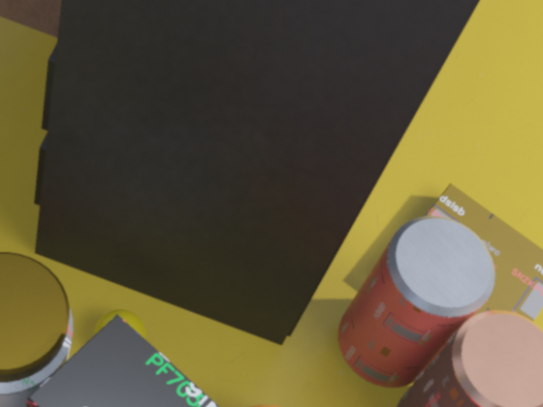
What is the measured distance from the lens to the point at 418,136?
3.023 ft

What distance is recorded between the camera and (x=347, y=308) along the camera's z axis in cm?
81.5

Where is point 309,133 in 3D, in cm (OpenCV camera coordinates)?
(1.9, -3.5, 61.3)

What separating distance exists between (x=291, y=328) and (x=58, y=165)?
0.198 metres

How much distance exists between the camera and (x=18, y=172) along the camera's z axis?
2.742 feet

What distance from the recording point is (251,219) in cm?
69.6

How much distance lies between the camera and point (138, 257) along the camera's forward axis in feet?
2.532

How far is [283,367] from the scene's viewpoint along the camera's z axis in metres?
0.807

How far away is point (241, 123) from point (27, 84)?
0.297 metres

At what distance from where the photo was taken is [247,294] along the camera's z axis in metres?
0.770

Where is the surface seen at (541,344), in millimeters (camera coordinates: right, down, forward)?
(155, 81, 714)

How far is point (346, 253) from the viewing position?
33.83 inches

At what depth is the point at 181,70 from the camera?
0.601 metres

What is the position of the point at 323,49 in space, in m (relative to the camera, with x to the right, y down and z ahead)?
(0.023, -0.069, 0.558)
